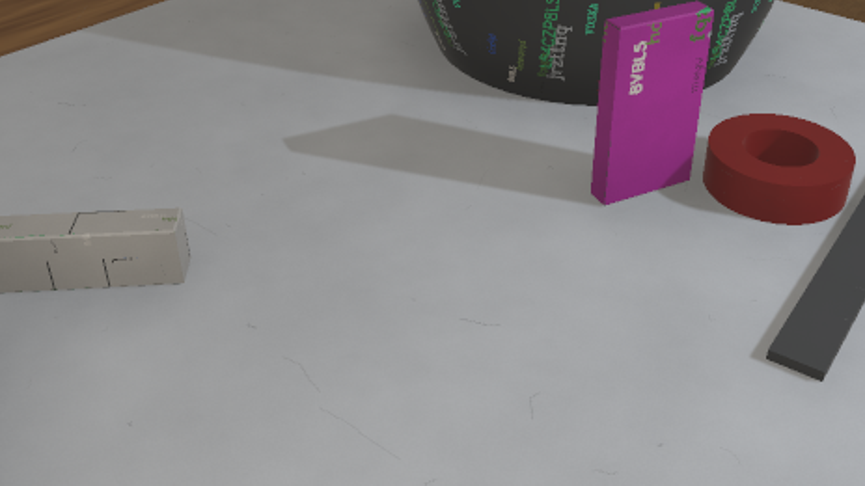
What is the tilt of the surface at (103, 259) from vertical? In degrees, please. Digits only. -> 0
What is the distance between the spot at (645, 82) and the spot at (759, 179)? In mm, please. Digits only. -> 62
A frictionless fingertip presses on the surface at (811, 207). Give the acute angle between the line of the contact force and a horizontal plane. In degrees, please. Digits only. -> 0
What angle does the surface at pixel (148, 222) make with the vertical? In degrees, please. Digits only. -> 89
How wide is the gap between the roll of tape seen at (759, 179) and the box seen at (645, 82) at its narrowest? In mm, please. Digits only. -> 6
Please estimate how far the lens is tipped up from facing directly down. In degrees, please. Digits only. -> 54
